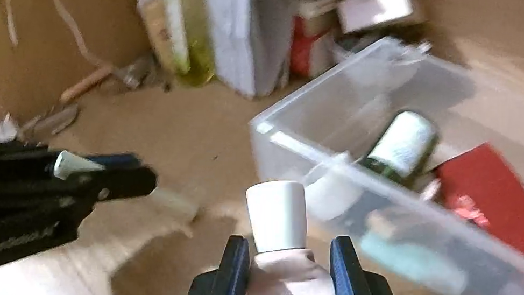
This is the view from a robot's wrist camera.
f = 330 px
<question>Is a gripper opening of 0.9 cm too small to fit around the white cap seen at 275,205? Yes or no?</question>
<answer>Yes</answer>
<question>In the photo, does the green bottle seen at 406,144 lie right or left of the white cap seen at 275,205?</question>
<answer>Right</answer>
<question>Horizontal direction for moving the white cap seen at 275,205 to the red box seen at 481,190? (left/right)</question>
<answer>Right</answer>
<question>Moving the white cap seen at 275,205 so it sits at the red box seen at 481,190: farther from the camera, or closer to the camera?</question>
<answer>Farther</answer>
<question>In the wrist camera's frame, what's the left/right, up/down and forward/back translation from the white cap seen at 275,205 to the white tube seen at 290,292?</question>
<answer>Right by 0.5 cm / down by 2.8 cm / back by 1.7 cm</answer>
